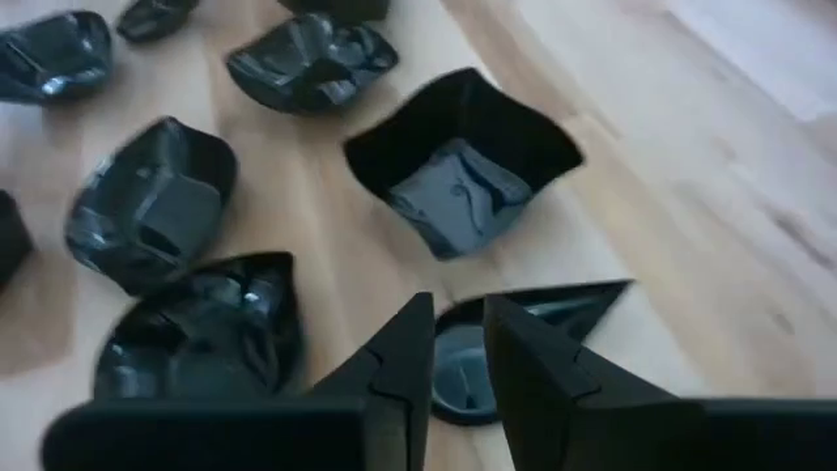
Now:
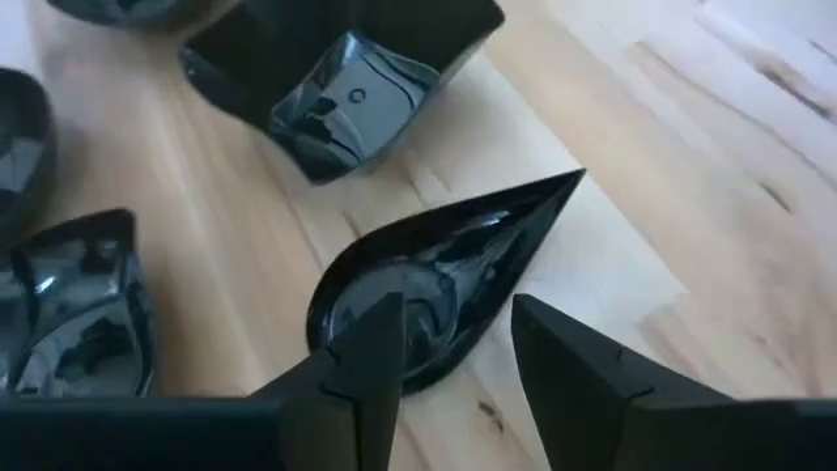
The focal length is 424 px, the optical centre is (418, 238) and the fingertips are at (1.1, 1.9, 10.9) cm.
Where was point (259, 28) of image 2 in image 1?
[398, 132]
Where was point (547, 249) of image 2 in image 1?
[597, 336]
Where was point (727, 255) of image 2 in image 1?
[739, 363]
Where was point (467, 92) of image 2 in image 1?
[547, 205]
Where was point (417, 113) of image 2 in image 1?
[513, 219]
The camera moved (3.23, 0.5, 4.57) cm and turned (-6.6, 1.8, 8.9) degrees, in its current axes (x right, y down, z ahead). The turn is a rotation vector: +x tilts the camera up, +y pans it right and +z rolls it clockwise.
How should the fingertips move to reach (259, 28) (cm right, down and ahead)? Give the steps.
Same point in image 1: (398, 132)
Lens distortion: small
Corrected for the turn = (398, 132) rotated by (6.6, -1.8, -8.9) degrees = (363, 84)
Shift in x = 363 - 259 = 104 px
Pixels from centre = 363 - 418 = -55 px
Depth = (focal length * move right - pixels from centre * move ahead) / shift = (424 * 3.23 - (-55) * 4.57) / 104 = (1369.52 - (-251.35)) / 104 = 1620.87 / 104 = 15.6 cm
Right of the camera = (x - centre x) * depth / focal length = (259 - 418) * 15.6 / 424 = -5.9 cm
Down from the camera = (y - centre y) * depth / focal length = (28 - 238) * 15.6 / 424 = -7.7 cm
From the fingertips = (right, down, depth) - fingertips = (-5.9, -7.7, 15.6) - (1.1, 1.9, 10.9) = (-7.0, -9.6, 4.7) cm
Between the fingers? no
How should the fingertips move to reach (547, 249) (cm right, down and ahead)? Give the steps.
Same point in image 1: (597, 336)
Lens distortion: small
Corrected for the turn = (597, 336) rotated by (6.6, -1.8, -8.9) degrees = (588, 258)
Shift in x = 588 - 547 = 41 px
Pixels from centre = 588 - 418 = 170 px
Depth = (focal length * move right - pixels from centre * move ahead) / shift = (424 * 3.23 - 170 * 4.57) / 41 = (1369.52 - 776.9) / 41 = 592.62 / 41 = 14.5 cm
Right of the camera = (x - centre x) * depth / focal length = (547 - 418) * 14.5 / 424 = 4.4 cm
Down from the camera = (y - centre y) * depth / focal length = (249 - 238) * 14.5 / 424 = 0.4 cm
From the fingertips = (right, down, depth) - fingertips = (4.4, 0.4, 14.5) - (1.1, 1.9, 10.9) = (3.3, -1.5, 3.6) cm
Between the fingers? no
